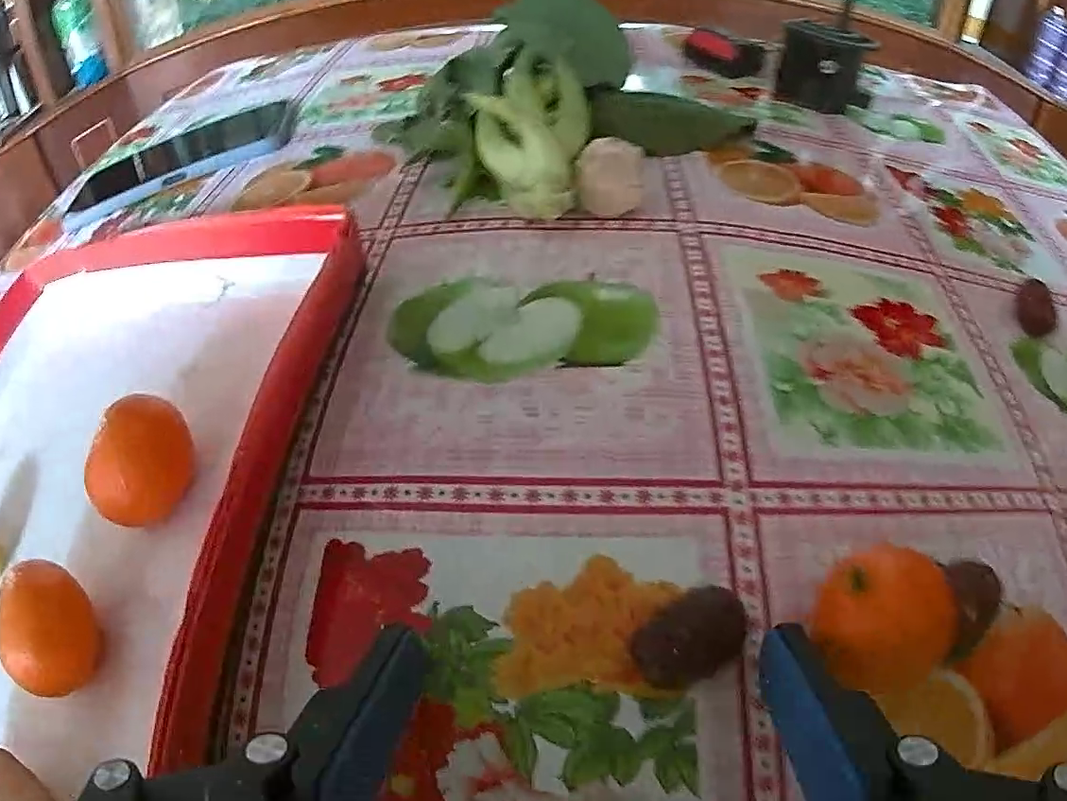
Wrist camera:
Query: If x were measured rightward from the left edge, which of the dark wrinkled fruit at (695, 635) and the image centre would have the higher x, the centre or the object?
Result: The object
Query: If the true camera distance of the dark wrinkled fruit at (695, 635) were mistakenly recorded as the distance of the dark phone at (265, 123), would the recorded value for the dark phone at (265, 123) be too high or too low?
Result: Too low
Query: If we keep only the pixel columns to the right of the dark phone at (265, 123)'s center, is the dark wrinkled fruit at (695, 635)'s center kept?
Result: Yes
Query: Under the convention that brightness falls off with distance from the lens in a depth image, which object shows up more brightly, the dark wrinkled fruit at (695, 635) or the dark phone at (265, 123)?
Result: The dark wrinkled fruit
